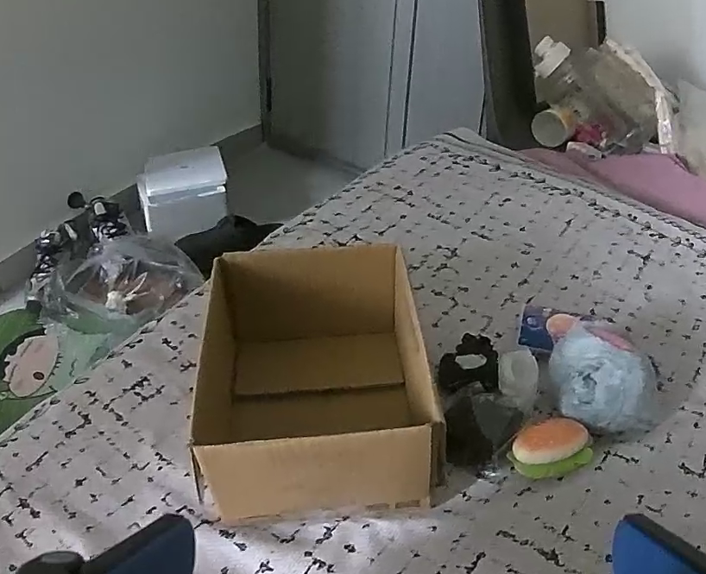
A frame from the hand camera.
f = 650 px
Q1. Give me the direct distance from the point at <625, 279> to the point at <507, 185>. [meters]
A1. Estimated: 0.21 m.

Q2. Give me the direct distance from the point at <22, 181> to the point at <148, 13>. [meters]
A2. Estimated: 0.50 m.

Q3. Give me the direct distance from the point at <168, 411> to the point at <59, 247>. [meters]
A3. Estimated: 0.97 m.

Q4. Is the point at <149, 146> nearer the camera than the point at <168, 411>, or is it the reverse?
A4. Going with the point at <168, 411>.

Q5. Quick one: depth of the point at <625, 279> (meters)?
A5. About 0.65 m.

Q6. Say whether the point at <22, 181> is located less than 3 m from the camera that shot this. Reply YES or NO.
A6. YES

